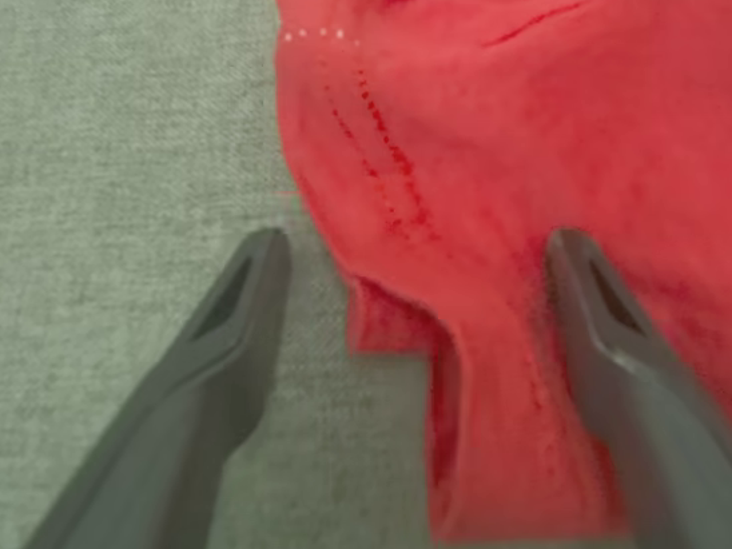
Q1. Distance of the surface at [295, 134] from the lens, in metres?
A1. 0.104 m.

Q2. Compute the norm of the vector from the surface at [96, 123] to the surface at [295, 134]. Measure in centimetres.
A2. 4.1 cm.

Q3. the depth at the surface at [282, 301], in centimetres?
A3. 9.8 cm.

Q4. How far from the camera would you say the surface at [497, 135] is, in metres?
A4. 0.100 m.

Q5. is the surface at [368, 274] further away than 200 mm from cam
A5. No.

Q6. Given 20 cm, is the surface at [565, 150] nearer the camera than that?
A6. Yes.

